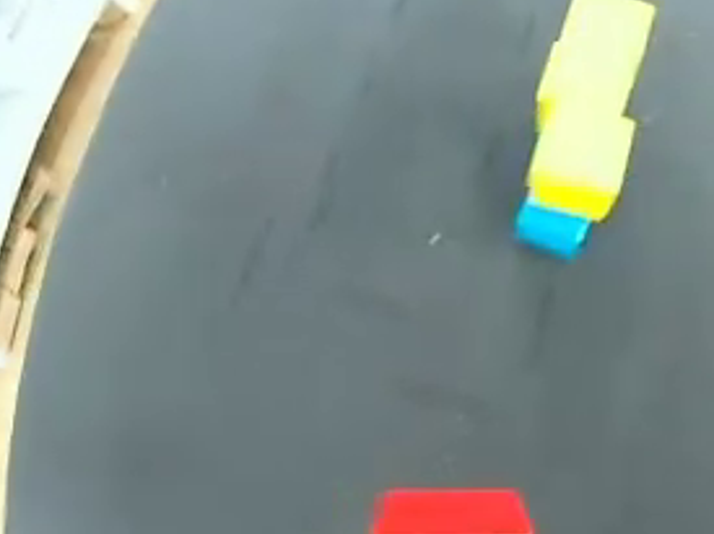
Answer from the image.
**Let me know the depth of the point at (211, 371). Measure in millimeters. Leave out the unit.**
306

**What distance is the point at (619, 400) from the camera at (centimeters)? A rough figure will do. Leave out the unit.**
24

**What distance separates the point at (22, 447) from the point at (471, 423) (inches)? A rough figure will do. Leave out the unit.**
13

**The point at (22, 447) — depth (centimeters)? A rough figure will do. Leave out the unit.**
35

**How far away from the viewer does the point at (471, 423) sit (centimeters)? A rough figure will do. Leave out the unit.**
26

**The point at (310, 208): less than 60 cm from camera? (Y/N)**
Y.

